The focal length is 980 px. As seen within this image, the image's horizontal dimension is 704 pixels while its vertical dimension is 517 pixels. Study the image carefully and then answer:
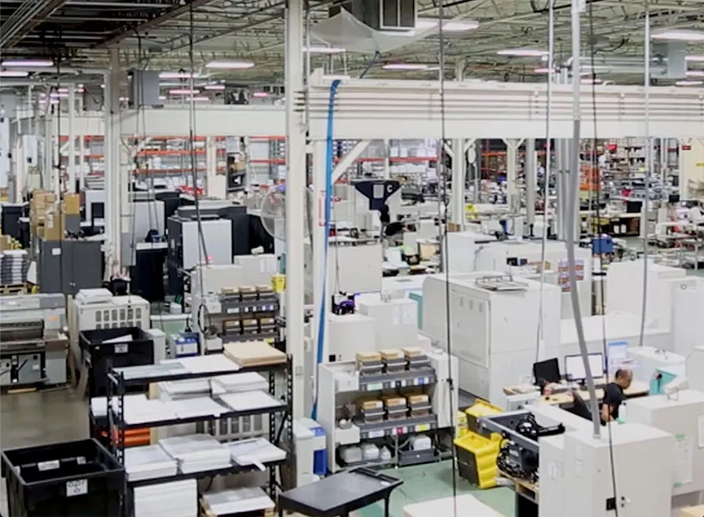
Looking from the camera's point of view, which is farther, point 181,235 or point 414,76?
point 414,76

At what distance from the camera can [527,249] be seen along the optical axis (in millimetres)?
13945

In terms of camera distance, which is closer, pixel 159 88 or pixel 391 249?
pixel 159 88

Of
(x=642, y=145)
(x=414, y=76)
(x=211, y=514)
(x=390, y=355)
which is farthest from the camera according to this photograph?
(x=642, y=145)

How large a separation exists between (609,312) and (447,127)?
3768 millimetres

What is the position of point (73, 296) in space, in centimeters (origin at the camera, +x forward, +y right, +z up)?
(1333, -380, -51)

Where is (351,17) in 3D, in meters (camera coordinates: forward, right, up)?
(8.25, 0.00, 2.03)

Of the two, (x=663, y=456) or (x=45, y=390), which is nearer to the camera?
(x=663, y=456)

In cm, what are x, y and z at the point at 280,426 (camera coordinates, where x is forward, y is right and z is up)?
(786, -58, -135)

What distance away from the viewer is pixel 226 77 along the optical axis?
87.1ft

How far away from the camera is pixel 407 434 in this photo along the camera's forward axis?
30.1 ft

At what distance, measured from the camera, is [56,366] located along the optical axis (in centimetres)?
1191

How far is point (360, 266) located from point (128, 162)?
12.9 feet

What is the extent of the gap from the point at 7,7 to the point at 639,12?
30.1 feet

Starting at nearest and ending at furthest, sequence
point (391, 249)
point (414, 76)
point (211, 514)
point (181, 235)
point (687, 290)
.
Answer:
point (211, 514)
point (687, 290)
point (181, 235)
point (391, 249)
point (414, 76)

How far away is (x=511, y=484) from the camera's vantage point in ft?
24.0

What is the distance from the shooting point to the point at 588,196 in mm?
24859

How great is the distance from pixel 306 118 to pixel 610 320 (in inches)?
185

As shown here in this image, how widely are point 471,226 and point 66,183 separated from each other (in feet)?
37.8

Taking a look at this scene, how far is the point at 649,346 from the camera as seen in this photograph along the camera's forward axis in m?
11.0

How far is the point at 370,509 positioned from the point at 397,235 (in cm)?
1307

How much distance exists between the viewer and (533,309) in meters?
10.4

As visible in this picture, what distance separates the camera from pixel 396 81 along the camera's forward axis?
909 cm
